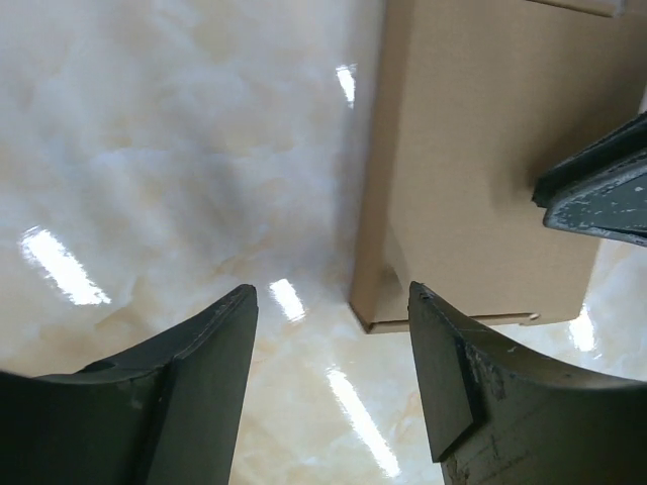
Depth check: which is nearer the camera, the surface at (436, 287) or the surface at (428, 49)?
The surface at (428, 49)
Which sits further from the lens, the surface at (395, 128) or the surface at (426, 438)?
The surface at (426, 438)
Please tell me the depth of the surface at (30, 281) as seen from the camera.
14.2 centimetres
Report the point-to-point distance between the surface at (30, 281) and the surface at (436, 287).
15.3 centimetres
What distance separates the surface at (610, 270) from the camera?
22.5 centimetres
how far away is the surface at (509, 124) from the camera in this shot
14.4 centimetres
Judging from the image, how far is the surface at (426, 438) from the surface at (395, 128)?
17.9 centimetres
